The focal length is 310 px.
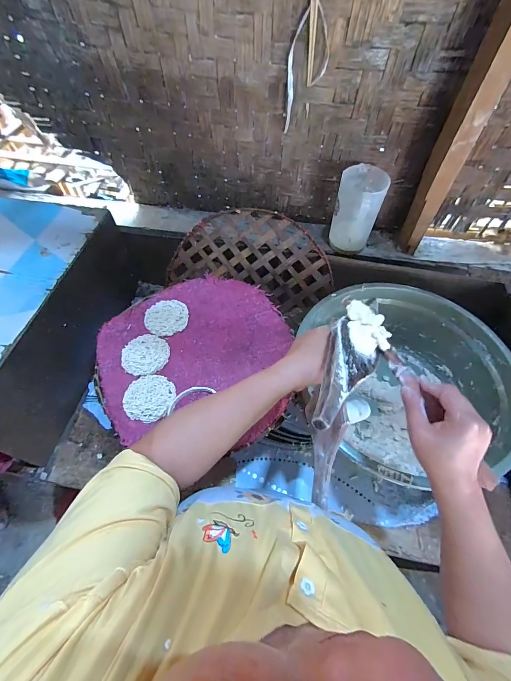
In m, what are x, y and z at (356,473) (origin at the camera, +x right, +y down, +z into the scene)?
(0.206, 0.271, 0.638)

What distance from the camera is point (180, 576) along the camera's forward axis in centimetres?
22.3

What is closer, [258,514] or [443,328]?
[258,514]

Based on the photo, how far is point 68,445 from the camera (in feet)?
2.172

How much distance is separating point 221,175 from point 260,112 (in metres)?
0.197

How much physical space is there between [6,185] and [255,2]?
3.049 feet

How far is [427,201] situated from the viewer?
0.702 metres

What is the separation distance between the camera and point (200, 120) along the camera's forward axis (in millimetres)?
718

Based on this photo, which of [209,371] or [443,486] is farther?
[209,371]

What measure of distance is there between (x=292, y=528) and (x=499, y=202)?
0.926 m

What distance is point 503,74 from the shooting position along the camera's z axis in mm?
495

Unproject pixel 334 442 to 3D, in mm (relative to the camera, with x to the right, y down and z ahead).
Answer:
(102, 133, 407)

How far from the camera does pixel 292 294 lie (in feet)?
2.450

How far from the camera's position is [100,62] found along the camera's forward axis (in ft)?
2.174

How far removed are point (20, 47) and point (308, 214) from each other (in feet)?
2.447

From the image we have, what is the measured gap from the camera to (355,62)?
581 mm

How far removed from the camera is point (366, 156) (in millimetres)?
731

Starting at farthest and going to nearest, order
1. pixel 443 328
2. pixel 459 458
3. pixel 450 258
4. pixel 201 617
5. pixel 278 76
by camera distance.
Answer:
pixel 450 258
pixel 443 328
pixel 278 76
pixel 459 458
pixel 201 617

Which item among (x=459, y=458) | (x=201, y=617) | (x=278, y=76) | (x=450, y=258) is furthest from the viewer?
(x=450, y=258)

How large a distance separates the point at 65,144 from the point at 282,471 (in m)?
1.016

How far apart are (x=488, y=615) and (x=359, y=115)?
0.819 m

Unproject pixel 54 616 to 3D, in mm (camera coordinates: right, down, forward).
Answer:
(-117, 161, 182)

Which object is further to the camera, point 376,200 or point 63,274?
point 376,200
